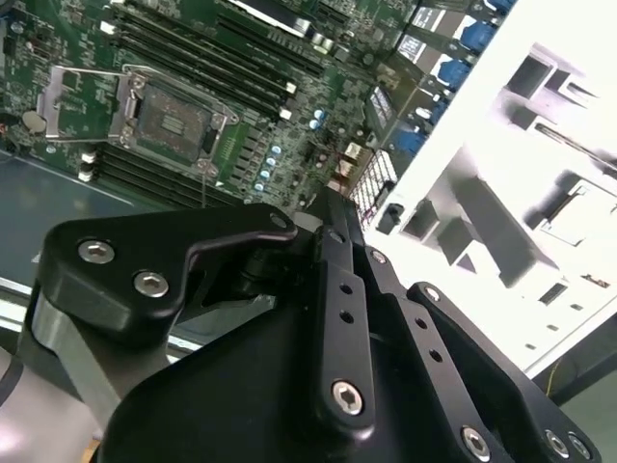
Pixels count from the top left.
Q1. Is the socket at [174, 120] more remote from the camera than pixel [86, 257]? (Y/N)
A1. Y

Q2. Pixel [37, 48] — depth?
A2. I'd estimate 30.9 cm.

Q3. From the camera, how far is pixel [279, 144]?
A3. Close to 34.7 cm.

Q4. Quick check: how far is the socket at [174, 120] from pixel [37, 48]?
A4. My estimate is 11.9 cm.

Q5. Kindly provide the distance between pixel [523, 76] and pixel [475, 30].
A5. Somewhere around 14.4 cm.

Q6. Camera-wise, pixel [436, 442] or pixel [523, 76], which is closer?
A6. That's pixel [436, 442].

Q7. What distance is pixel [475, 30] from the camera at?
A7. It's 19.0 cm away.

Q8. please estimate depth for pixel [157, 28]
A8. Looks like 29.7 cm.

